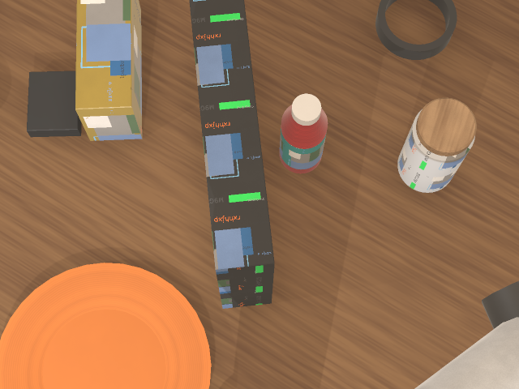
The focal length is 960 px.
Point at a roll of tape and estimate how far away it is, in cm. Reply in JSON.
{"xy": [412, 49], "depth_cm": 112.6}
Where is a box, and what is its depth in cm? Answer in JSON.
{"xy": [52, 104], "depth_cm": 110.6}
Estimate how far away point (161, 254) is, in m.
1.077
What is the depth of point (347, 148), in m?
1.115
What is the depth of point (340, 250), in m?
1.079
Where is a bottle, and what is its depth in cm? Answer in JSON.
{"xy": [302, 134], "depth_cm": 100.2}
